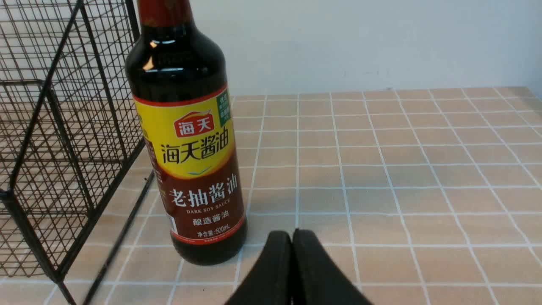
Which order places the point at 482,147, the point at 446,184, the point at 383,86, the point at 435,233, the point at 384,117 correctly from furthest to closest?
the point at 383,86 → the point at 384,117 → the point at 482,147 → the point at 446,184 → the point at 435,233

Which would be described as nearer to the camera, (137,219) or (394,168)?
(137,219)

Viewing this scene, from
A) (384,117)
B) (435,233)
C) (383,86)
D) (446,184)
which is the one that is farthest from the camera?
(383,86)

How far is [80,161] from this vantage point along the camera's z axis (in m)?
0.46

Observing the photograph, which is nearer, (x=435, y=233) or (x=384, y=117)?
(x=435, y=233)

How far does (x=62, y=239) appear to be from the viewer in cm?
34.5

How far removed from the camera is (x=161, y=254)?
0.35 m

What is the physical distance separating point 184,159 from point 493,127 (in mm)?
412

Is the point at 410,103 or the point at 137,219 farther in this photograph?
the point at 410,103

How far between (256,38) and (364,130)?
7.96 inches

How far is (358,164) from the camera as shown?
1.445ft

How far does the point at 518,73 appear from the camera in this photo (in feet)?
1.88

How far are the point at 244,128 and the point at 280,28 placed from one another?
151 millimetres

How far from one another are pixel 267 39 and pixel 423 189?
0.994 feet

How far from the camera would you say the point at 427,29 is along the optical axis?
0.54 m

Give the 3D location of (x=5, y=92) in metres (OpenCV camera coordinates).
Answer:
(-0.420, -0.102, 0.590)

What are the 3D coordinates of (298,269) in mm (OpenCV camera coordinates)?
(5, 27, 93)

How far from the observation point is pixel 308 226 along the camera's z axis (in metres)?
0.36

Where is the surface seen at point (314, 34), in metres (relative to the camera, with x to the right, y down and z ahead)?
(0.050, -0.178, 0.546)

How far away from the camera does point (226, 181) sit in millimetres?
285

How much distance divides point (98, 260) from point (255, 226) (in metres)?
0.14

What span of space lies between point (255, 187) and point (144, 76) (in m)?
0.22

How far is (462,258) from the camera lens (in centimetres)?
32.7
